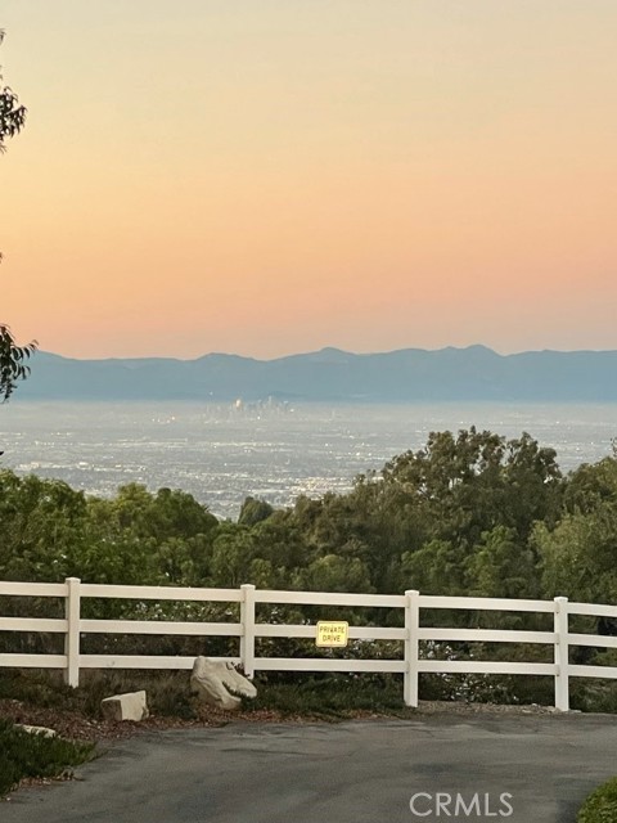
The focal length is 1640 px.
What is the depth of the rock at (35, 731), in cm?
1397.7
